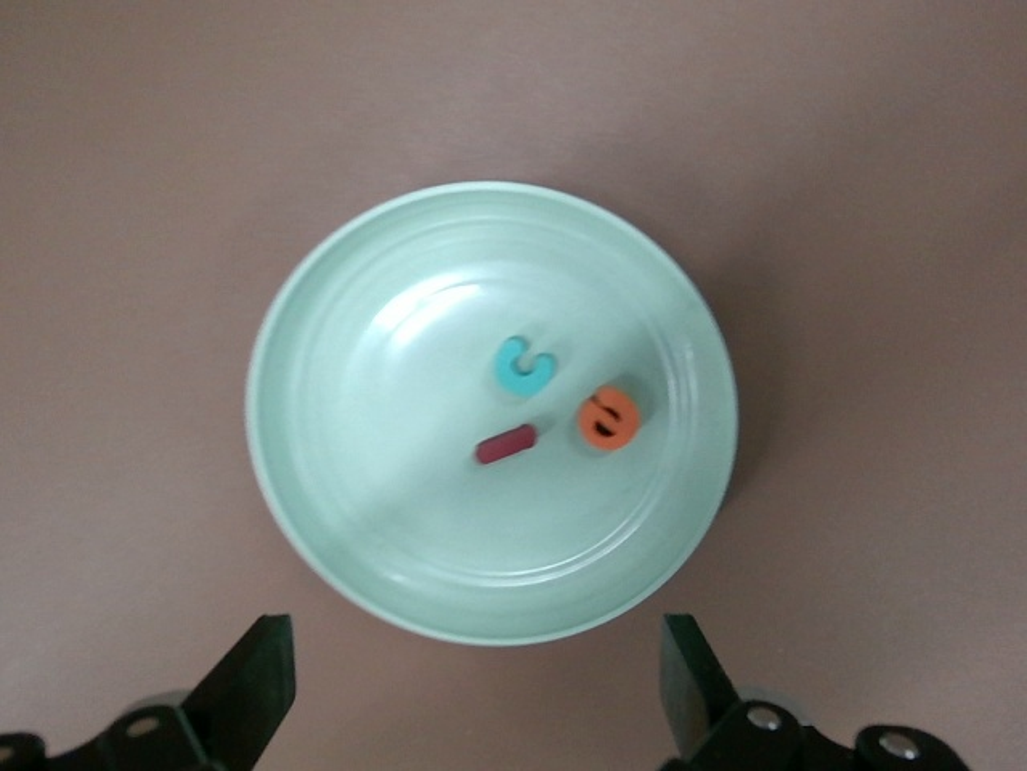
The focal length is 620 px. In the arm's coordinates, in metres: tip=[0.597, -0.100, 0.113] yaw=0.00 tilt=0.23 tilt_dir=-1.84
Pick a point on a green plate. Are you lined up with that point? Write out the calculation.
Green plate: at (454, 465)
Spot straight below the gripper: (509, 458)
Offset right in the image ≈ -0.024 m
Offset up in the image ≈ -0.003 m
Image right, in the arm's axes = (cos(yaw), sin(yaw)) = (cos(0.00), sin(0.00)) = (1.000, 0.000)
Image up, in the arm's axes = (-sin(yaw), cos(yaw)) = (0.000, 1.000)
Move = offset right × image right + offset up × image up = -0.024 × (1.000, 0.000) + (-0.003) × (0.000, 1.000) = (-0.024, -0.003) m
Goal = tip + move = (0.597, -0.100) + (-0.024, -0.003) = (0.573, -0.103) m
Length of the move = √((-0.024)² + (-0.003)²) = 0.024 m
Lined up (within 0.02 m)? 0.024 ≥ 0.02, so no
